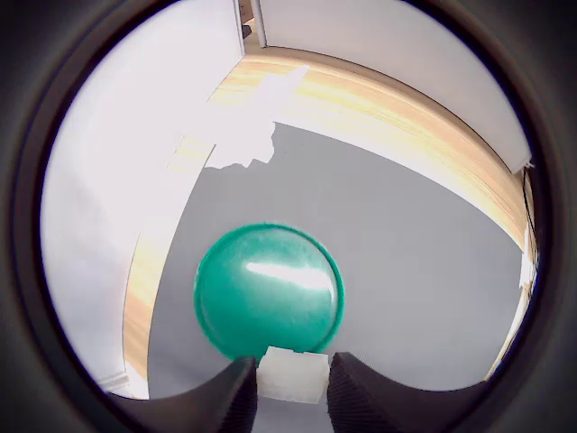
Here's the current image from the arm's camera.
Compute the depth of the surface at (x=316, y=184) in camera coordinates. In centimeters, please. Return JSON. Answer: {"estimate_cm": 15.3}
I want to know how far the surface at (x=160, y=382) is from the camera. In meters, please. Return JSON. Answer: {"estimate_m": 0.124}
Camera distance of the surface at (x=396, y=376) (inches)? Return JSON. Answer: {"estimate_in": 4.7}
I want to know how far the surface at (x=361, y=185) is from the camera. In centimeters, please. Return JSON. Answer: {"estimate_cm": 15.2}
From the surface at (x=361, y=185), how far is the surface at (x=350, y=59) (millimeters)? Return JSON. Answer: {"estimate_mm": 134}
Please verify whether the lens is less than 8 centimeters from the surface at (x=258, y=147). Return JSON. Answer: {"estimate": false}
